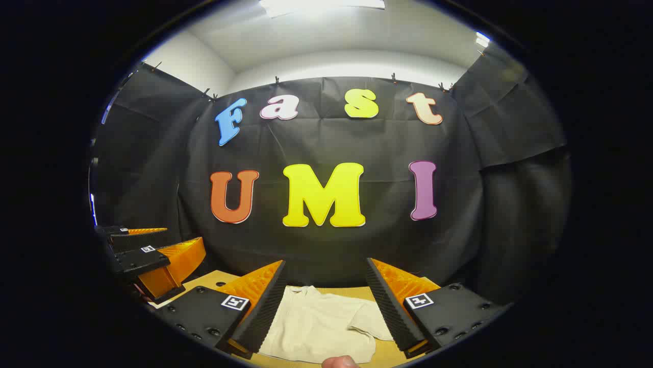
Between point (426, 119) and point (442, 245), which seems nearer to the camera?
point (442, 245)

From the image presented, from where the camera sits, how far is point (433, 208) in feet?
2.15

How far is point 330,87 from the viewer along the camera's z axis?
830mm

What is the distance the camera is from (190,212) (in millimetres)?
724

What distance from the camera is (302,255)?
669 mm

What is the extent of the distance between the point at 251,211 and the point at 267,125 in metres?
0.52

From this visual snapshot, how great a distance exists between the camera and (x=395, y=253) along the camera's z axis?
647 mm

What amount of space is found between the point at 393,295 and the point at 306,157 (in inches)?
28.92

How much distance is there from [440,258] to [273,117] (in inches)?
48.55

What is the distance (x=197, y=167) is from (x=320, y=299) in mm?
1040

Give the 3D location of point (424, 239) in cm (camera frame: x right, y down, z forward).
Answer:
(45.9, 27.4, 64.2)

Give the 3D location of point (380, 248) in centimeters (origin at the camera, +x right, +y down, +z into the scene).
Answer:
(23.4, 30.0, 65.3)

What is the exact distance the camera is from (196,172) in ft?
2.50

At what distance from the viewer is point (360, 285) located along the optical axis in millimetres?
629

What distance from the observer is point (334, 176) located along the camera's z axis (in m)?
0.72

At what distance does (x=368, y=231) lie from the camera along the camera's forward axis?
26.23 inches

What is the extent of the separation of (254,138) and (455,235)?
121.1cm

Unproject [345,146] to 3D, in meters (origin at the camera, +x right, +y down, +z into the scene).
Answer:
(0.086, -0.228, 0.759)

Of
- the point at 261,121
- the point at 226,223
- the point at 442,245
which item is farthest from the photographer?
the point at 261,121

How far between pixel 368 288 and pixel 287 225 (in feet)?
1.65

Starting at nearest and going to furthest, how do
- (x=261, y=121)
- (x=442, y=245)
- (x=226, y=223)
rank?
(x=442, y=245), (x=226, y=223), (x=261, y=121)

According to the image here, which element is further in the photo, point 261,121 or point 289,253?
point 261,121
